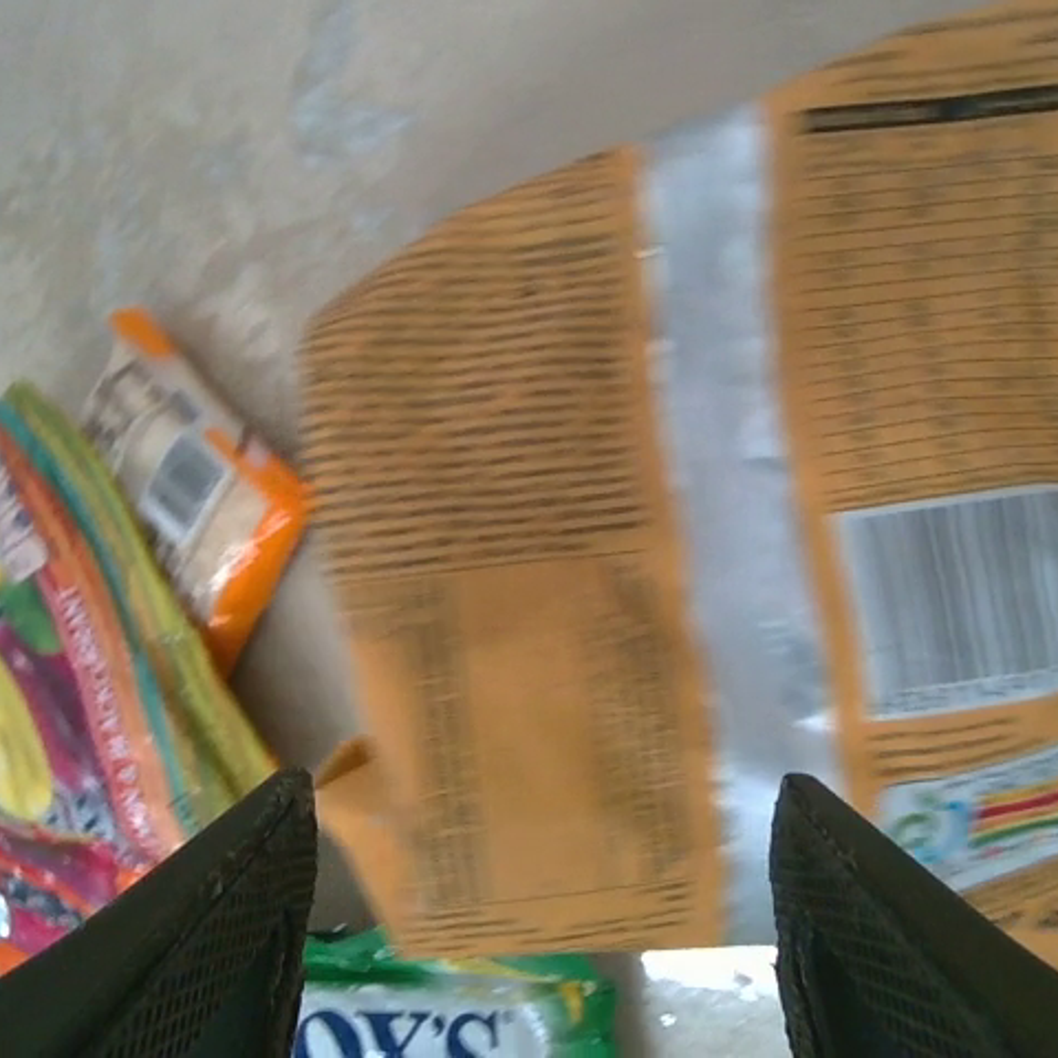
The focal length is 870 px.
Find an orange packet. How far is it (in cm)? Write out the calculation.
Pixel: (721, 508)
Edges: (729, 939), (790, 84)
Size in pixels = √((790 - 729)² + (939 - 84)²) = 857 px
Physical size ≈ 11.8 cm
Distance from the camera = focal length × physical size / size in pixels = 870 × 11.8 / 857 = 12.0 cm
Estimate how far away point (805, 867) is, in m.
0.080
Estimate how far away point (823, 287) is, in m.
0.115
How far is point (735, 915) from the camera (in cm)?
12.2
